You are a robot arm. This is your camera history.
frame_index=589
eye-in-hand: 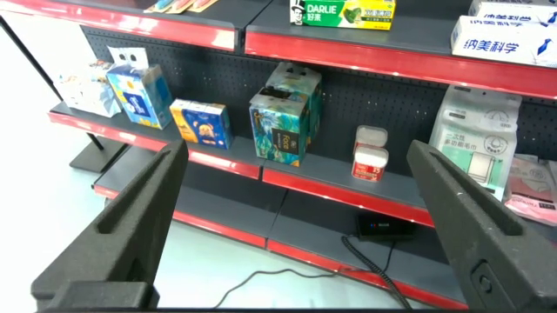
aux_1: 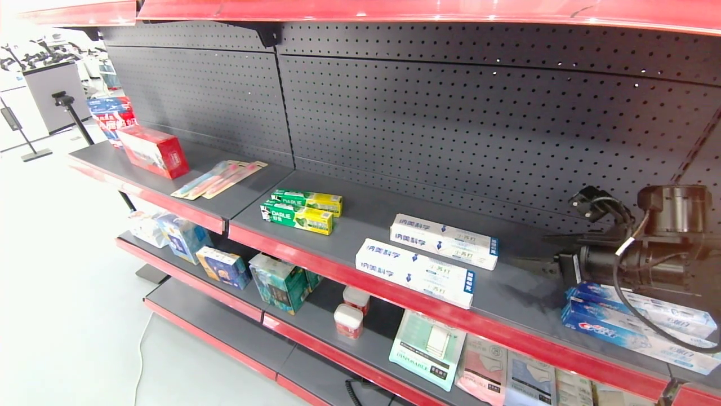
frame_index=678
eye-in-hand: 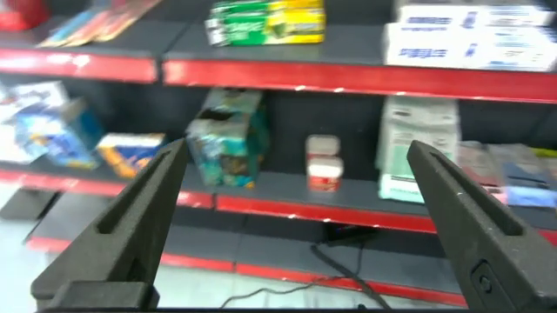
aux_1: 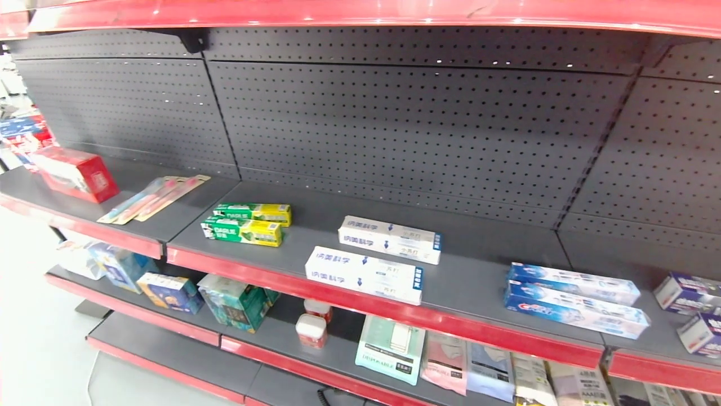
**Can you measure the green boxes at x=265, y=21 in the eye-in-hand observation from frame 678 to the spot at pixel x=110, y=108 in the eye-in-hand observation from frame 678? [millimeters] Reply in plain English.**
715 millimetres

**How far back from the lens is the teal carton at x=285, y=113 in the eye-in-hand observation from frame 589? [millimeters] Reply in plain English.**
Roughly 684 millimetres from the viewpoint.

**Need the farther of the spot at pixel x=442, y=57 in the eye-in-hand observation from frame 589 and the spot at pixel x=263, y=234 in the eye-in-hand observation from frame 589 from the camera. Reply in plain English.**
the spot at pixel x=263, y=234 in the eye-in-hand observation from frame 589

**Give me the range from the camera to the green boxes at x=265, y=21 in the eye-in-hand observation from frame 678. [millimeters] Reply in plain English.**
Its depth is about 458 millimetres.

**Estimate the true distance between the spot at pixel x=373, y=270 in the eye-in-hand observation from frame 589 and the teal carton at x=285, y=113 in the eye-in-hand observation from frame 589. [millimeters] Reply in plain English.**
Around 639 millimetres, point to point.

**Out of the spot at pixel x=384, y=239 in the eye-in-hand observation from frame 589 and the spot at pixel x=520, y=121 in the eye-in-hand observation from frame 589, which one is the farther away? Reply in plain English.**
I think the spot at pixel x=384, y=239 in the eye-in-hand observation from frame 589.

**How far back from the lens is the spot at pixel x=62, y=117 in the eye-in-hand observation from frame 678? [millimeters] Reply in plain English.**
Its depth is about 692 millimetres.

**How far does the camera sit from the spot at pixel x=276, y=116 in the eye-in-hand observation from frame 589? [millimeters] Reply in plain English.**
That's 696 millimetres.

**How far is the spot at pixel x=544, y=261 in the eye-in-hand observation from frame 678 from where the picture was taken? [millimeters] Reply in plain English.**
The camera is 64 millimetres from the spot at pixel x=544, y=261 in the eye-in-hand observation from frame 678.

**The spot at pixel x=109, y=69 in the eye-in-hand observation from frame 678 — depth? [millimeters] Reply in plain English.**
The depth is 492 millimetres.

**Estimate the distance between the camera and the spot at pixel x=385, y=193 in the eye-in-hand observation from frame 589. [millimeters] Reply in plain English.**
741 millimetres, roughly.

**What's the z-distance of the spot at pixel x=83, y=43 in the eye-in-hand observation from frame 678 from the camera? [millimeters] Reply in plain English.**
Depth: 495 millimetres.

